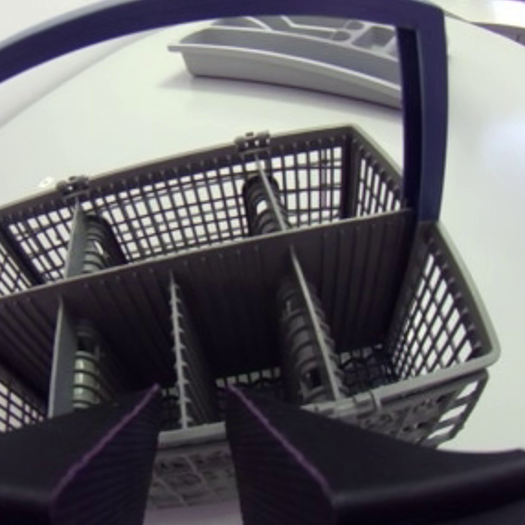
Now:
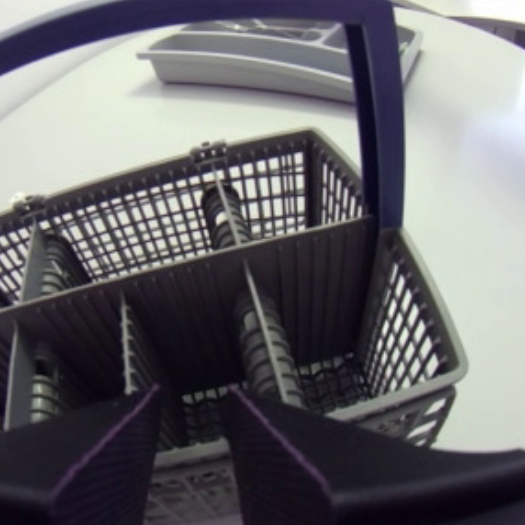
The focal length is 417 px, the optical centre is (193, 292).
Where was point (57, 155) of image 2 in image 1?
[87, 142]
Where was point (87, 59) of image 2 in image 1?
[116, 50]
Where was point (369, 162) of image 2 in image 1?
[412, 157]
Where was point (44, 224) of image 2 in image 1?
[87, 205]
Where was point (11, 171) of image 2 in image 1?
[40, 157]
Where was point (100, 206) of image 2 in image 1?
[143, 190]
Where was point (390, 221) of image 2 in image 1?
[428, 214]
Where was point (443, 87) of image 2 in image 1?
[471, 90]
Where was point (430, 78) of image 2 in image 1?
[458, 81]
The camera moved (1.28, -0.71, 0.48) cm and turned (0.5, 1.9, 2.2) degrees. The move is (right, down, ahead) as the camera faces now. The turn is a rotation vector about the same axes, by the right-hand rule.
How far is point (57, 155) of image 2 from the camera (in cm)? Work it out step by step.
Match in image 1: (87, 142)
Lens distortion: too large to triangulate
Estimated depth: about 48.8 cm
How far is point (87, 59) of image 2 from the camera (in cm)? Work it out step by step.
Match in image 1: (116, 50)
Lens distortion: too large to triangulate
Estimated depth: about 76.0 cm
